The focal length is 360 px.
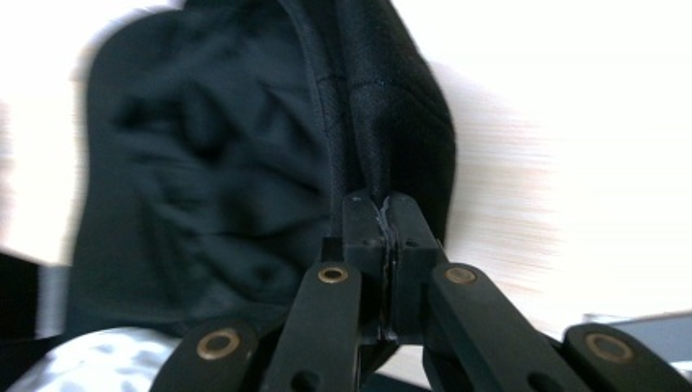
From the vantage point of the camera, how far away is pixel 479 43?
19.0cm

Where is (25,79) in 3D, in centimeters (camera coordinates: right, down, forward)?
(-33.9, -12.3, 37.4)

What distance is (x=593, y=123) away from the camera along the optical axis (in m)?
0.172

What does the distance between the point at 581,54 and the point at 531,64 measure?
2.2cm

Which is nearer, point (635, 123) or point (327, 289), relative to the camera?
point (327, 289)

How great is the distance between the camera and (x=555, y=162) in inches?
7.07

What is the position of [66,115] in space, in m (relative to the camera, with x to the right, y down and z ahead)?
(-0.277, -0.080, 0.349)

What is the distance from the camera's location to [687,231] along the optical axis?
0.160m

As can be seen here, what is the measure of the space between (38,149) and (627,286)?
20.26 inches

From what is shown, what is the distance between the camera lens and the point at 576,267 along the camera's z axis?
0.179 meters

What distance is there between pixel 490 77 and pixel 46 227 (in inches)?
17.68

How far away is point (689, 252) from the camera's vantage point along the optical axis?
161 millimetres

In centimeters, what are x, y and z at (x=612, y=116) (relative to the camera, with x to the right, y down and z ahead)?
(12.8, -3.8, 16.8)

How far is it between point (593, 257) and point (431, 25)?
14.9 centimetres

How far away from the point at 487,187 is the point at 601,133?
58mm

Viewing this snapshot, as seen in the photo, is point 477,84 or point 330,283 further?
point 477,84

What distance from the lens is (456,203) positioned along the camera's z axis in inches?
7.93

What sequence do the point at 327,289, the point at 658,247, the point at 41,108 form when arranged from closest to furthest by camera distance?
1. the point at 327,289
2. the point at 658,247
3. the point at 41,108

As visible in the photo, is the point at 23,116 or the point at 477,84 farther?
the point at 23,116

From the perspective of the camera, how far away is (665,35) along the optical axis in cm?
15.9

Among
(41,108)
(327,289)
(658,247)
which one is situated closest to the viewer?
(327,289)

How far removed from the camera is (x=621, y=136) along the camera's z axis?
16.8 centimetres

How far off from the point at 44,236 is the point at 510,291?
0.451 m
